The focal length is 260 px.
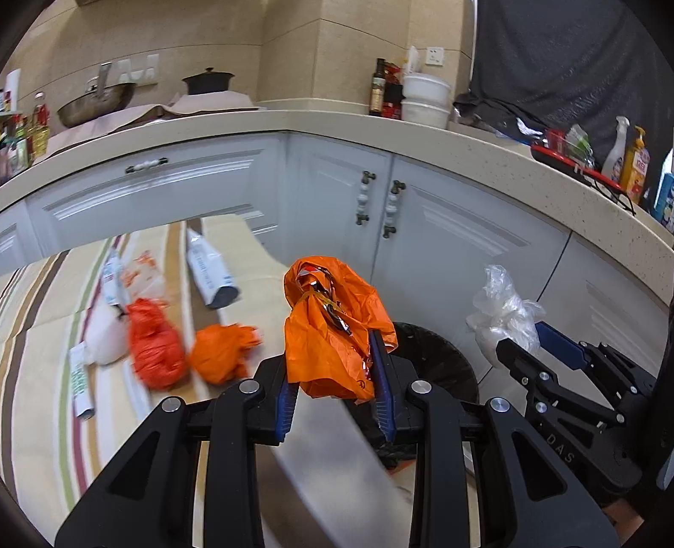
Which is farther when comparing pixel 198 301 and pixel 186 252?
pixel 186 252

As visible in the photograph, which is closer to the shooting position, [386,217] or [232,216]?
[232,216]

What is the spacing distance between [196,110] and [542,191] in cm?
75.7

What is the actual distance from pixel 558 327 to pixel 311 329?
0.396 m

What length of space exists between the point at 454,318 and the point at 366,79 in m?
0.888

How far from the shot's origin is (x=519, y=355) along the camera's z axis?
0.130 meters

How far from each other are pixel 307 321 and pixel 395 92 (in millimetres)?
948

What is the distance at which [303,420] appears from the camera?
158 millimetres

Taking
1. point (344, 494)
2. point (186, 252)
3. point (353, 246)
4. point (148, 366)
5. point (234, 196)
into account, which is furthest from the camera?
point (234, 196)

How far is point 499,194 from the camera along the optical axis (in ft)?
1.037

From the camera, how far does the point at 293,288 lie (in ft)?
0.399

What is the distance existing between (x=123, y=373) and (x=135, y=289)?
81 millimetres

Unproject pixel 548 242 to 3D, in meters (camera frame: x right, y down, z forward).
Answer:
(0.294, -0.044, 0.276)

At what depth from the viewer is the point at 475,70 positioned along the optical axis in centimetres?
69.1

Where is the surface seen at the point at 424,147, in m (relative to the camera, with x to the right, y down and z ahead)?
(0.138, -0.199, 0.364)

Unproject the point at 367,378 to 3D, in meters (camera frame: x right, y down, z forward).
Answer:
(0.012, 0.040, 0.094)

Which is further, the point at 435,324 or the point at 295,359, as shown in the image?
the point at 435,324

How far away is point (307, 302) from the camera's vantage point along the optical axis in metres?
0.112

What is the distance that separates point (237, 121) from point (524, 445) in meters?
0.742

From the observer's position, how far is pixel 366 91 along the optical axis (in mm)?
822

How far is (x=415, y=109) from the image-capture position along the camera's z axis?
28.86 inches

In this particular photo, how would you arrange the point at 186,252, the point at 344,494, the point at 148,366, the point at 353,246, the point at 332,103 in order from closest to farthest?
1. the point at 344,494
2. the point at 148,366
3. the point at 186,252
4. the point at 353,246
5. the point at 332,103

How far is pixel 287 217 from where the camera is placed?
83.5cm
